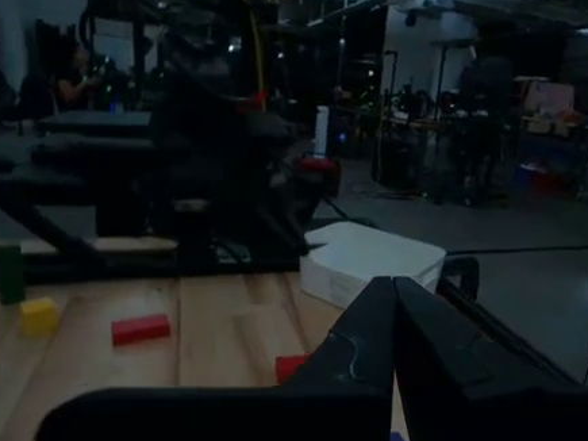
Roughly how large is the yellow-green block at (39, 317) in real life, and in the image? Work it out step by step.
Actual size ≈ 4.0 cm
Opposite edges: (37, 300), (41, 335)
Size in pixels = √((41 - 37)² + (335 - 300)²) = 35 px
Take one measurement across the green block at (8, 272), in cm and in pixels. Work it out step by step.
Actual size ≈ 7.5 cm
Opposite edges: (6, 245), (11, 303)
Size in pixels = √((11 - 6)² + (303 - 245)²) = 58 px
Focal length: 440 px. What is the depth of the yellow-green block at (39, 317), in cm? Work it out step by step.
Depth = focal length × actual size / size in pixels = 440 × 4.0 / 35 = 50.3 cm
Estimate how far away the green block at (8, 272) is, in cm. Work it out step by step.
Depth = focal length × actual size / size in pixels = 440 × 7.5 / 58 = 56.9 cm
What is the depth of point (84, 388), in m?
0.421
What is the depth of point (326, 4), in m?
5.426
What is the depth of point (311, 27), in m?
5.444
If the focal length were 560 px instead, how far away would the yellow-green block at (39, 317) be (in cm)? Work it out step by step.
Depth = focal length × actual size / size in pixels = 560 × 4.0 / 35 = 64.0 cm
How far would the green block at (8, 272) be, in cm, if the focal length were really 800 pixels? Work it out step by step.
Depth = focal length × actual size / size in pixels = 800 × 7.5 / 58 = 103.4 cm
